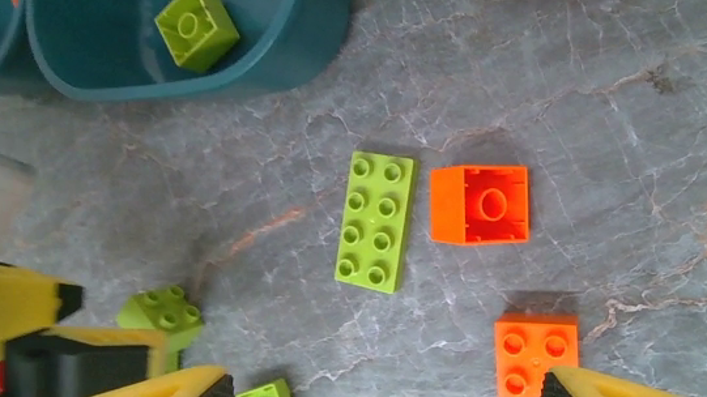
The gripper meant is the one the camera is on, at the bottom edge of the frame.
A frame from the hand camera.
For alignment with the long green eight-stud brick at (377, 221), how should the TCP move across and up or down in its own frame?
Left 0.4 cm, down 4.2 cm.
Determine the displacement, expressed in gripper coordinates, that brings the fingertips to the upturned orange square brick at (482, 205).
Right 4.0 cm, down 2.3 cm, forward 11.9 cm.
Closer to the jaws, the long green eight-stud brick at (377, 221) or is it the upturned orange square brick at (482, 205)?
The upturned orange square brick.
